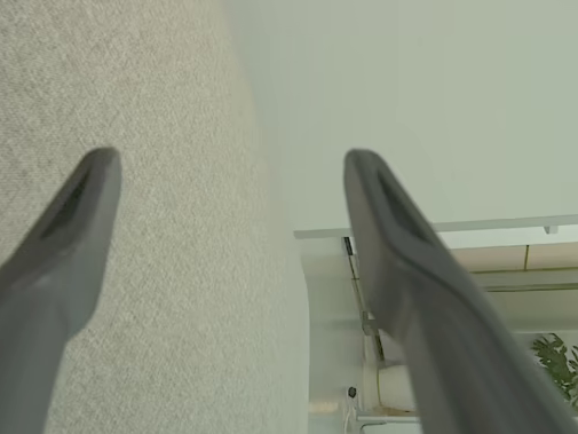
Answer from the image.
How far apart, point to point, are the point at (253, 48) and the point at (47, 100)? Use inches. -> 24.7
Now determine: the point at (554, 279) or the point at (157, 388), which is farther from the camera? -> point at (554, 279)
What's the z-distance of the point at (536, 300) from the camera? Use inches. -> 146.6
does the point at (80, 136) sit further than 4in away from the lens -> Yep
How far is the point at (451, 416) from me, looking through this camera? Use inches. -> 2.8
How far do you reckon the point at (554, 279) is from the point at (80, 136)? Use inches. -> 152.1
